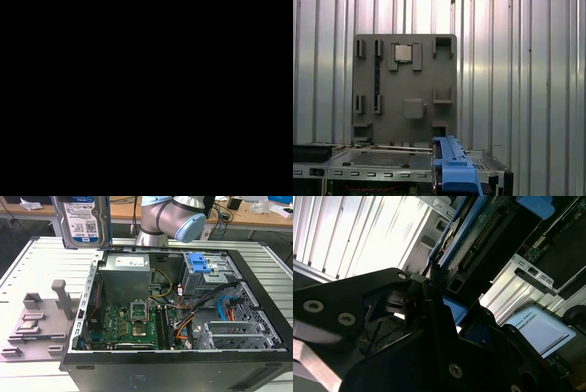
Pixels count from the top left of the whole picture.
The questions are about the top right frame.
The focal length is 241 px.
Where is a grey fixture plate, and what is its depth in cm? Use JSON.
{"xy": [427, 78], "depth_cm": 48.3}
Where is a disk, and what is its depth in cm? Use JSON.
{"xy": [454, 187], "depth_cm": 12.2}
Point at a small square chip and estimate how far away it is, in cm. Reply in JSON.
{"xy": [404, 51], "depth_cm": 47.6}
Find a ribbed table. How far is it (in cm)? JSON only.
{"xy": [548, 75], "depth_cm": 49.8}
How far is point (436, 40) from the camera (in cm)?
46.1
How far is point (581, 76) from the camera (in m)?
0.496
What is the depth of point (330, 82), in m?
0.491
